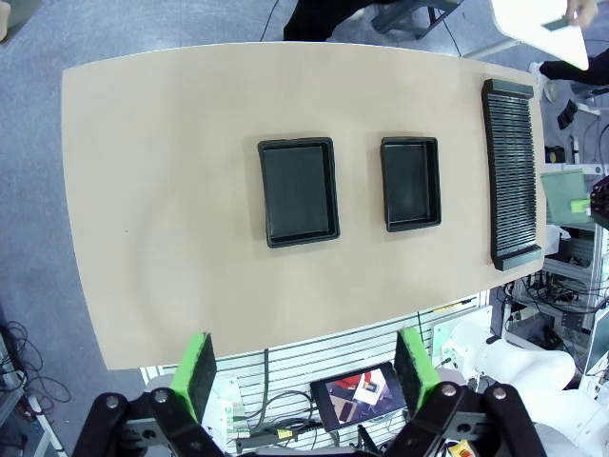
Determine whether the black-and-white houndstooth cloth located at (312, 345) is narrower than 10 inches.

I'd need a view that shows the black-and-white houndstooth cloth, and this one doesn't.

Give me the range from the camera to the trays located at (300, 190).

roughly 25.2 inches

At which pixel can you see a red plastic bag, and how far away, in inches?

No red plastic bag in view, so I can't say.

